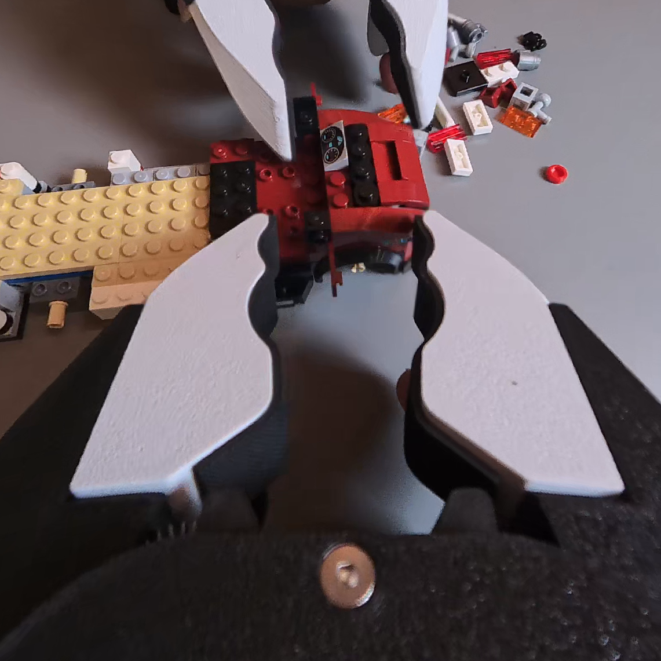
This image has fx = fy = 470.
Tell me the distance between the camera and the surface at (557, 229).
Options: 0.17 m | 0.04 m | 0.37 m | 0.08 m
0.17 m

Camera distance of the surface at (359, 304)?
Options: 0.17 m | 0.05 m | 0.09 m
0.17 m

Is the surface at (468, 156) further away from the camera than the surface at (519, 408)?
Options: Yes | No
Yes

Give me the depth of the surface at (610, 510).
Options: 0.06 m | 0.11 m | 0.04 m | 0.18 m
0.06 m

